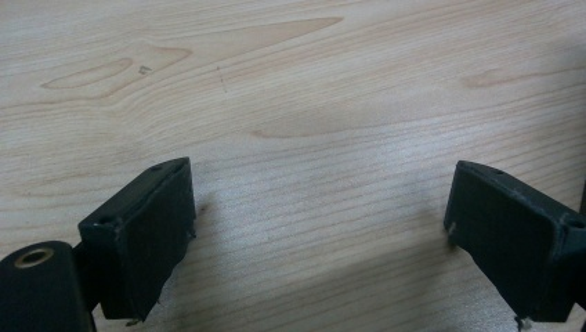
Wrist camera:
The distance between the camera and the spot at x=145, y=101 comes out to 15 centimetres.
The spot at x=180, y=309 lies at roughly 12 centimetres from the camera.
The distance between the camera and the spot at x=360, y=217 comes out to 13 centimetres.
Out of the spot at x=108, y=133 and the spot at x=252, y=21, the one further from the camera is the spot at x=252, y=21.
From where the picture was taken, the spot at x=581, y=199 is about 13 centimetres away.
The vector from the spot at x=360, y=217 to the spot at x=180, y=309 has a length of 8 centimetres.
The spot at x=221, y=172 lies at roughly 14 centimetres from the camera.
